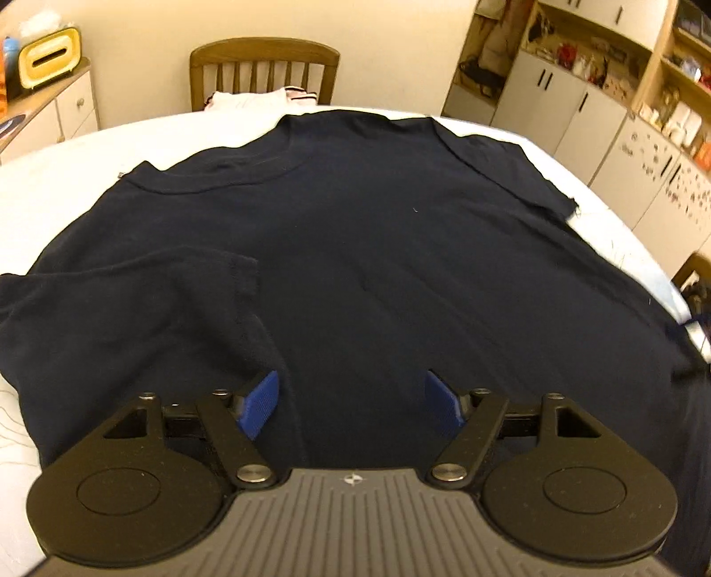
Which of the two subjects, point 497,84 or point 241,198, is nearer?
point 241,198

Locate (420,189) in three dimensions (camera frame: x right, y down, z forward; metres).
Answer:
(0.067, -0.105, 0.313)

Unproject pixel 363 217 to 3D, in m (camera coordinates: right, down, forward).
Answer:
(0.009, -0.064, 0.264)

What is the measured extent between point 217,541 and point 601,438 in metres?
0.088

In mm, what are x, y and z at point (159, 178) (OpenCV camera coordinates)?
(-173, -107, 253)

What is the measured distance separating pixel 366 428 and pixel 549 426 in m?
0.101

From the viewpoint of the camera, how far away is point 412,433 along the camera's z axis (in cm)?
15.8

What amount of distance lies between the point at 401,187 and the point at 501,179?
165mm

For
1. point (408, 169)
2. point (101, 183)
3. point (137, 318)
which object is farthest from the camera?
point (408, 169)

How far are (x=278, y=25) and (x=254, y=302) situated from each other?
1024 millimetres

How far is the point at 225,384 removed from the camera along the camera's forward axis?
156mm

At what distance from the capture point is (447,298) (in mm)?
225

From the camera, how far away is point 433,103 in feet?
3.930

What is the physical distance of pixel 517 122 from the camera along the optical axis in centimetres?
209.6

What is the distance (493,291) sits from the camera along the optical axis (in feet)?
0.785

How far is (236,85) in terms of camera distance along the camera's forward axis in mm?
838

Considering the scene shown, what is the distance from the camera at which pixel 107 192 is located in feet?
0.757

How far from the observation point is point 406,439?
0.513 feet

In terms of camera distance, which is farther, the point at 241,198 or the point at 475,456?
the point at 241,198

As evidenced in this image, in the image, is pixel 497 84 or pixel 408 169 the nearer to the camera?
pixel 408 169

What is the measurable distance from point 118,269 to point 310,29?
1.036 m

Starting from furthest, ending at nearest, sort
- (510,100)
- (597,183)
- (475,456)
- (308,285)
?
(510,100)
(597,183)
(308,285)
(475,456)
